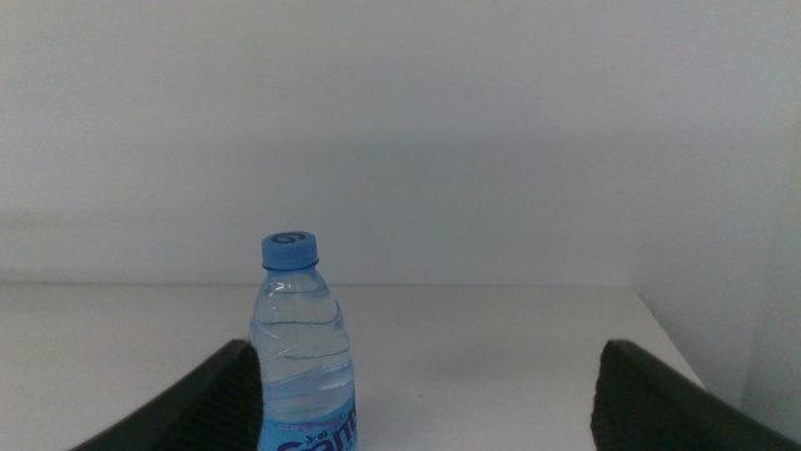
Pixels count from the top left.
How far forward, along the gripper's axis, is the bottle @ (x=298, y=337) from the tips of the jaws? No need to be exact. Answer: 0.18 meters.
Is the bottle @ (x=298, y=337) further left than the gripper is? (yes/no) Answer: Yes.
